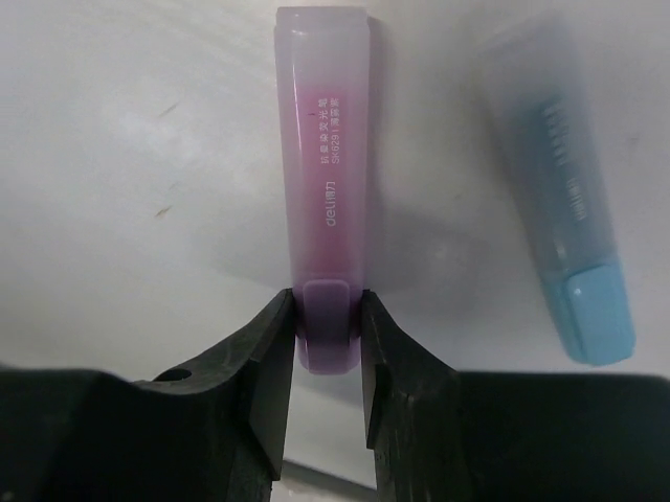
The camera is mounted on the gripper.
Relative to the camera, is the point at column 238, row 421 nearer than the point at column 623, row 32? True or false?

True.

Can you tell me whether the point at column 94, row 173 or the point at column 321, row 430 is closer to the camera?

point at column 94, row 173

How much distance separates the camera from the point at column 148, row 31 in centimetres? Roughly is fine. Number only.

11

The point at column 105, row 162 is how far from the camera in centimetres? Roughly is fine. Number only.

13

Based on this photo, what's the distance between the point at column 163, row 381 and the point at column 105, row 162 in centimetres? Roughly is fine. Number only.

9

How far back from the lens is the point at column 163, row 381 in centimetres? Roughly is fine. Number only.

7

Please determine how far apart the point at column 623, row 32 and the point at column 238, row 421 are. Use centimetres. Roughly is fine. Number only.

13

